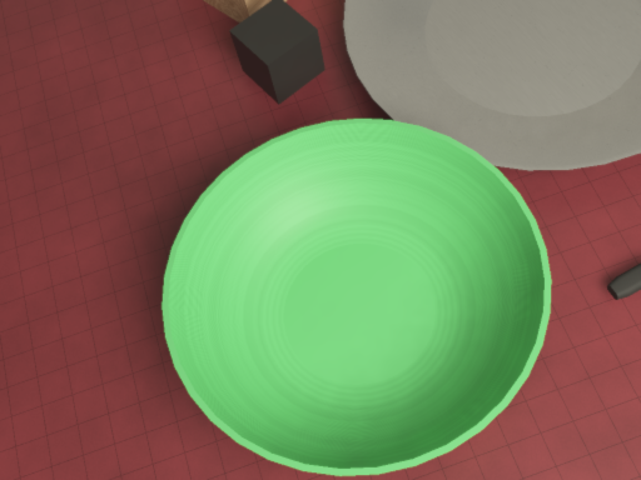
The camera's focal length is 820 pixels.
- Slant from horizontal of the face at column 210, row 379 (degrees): 55 deg
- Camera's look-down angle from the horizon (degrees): 62 deg
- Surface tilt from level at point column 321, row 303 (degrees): 0 deg
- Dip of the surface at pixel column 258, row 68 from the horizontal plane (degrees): 90 deg
